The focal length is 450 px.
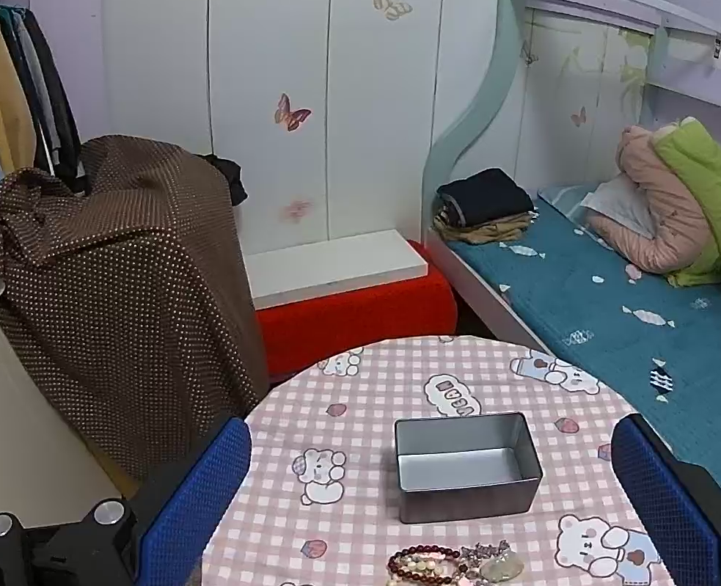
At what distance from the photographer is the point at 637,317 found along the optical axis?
113.1 cm

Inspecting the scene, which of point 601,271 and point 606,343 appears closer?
point 606,343

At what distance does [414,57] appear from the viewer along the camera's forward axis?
4.644 feet

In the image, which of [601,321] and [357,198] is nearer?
[601,321]

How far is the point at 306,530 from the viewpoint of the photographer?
0.427m

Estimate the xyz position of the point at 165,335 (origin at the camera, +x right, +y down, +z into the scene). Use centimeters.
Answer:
(-38.5, 8.2, 82.4)

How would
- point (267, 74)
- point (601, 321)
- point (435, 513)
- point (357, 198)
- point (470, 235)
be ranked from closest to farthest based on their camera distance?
point (435, 513) < point (601, 321) < point (267, 74) < point (470, 235) < point (357, 198)

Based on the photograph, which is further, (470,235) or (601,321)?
(470,235)

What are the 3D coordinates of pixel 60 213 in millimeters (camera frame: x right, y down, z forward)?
(-698, -176, 856)

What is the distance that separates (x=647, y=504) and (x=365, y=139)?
5.147 ft

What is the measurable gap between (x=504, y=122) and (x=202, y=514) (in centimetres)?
179.5

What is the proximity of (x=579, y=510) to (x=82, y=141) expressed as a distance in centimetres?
153.3

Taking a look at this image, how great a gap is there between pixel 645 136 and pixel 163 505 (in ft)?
5.701

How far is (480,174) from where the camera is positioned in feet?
5.309

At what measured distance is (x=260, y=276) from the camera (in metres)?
1.480

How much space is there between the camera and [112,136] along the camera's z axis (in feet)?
3.748

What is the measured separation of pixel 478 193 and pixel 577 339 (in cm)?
67.8

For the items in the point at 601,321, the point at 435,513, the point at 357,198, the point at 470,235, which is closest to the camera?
the point at 435,513

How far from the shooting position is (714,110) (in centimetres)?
135.5

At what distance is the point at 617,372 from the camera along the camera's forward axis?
3.143ft

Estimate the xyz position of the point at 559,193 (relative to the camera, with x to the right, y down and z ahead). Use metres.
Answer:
(0.842, -0.430, 1.767)

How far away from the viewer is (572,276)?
1.334 meters

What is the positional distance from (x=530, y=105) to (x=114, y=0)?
5.216ft
